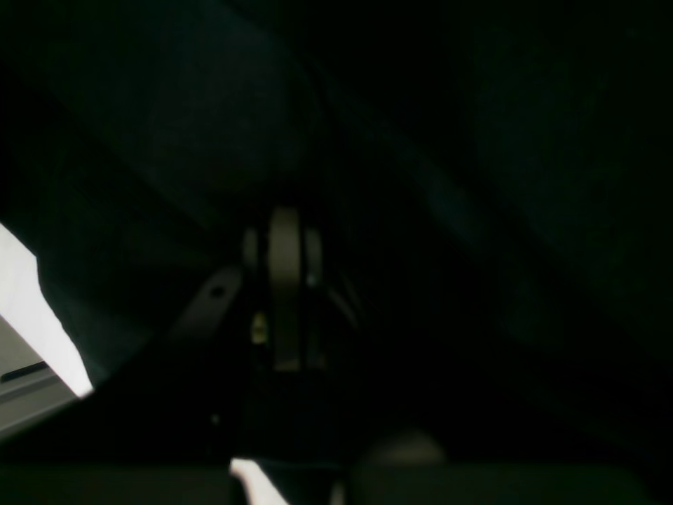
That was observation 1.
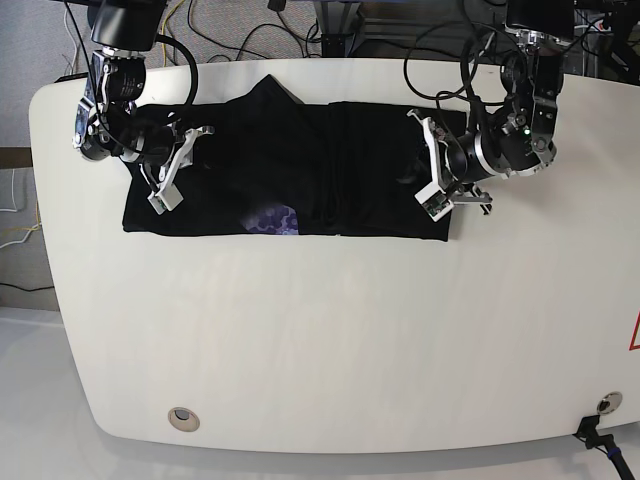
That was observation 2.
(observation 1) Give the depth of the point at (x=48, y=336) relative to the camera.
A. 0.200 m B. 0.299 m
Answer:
A
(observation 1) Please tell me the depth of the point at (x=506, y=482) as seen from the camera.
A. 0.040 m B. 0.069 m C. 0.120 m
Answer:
A
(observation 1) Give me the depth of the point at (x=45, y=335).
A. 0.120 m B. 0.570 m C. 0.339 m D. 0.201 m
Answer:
D
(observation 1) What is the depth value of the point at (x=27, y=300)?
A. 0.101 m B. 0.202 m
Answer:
B
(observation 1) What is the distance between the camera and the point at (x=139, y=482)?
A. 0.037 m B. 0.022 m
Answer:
A
